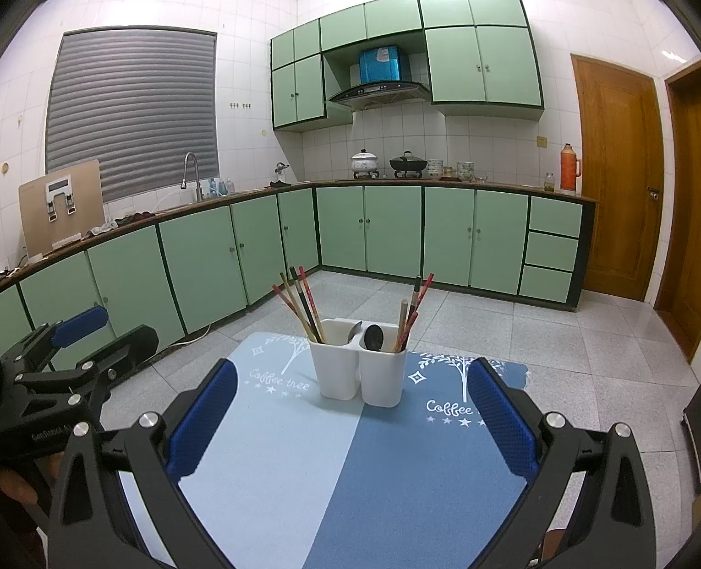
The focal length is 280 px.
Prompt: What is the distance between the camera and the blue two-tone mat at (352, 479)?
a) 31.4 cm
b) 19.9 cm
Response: a

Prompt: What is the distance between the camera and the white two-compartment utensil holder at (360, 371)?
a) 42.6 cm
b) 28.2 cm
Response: a

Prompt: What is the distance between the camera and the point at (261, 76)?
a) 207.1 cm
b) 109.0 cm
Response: a

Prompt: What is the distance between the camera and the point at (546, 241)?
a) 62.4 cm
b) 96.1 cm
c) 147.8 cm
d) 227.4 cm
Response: c

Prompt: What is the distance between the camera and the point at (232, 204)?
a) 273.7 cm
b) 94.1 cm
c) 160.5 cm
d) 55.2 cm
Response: c

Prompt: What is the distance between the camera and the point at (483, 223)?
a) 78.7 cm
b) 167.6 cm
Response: b

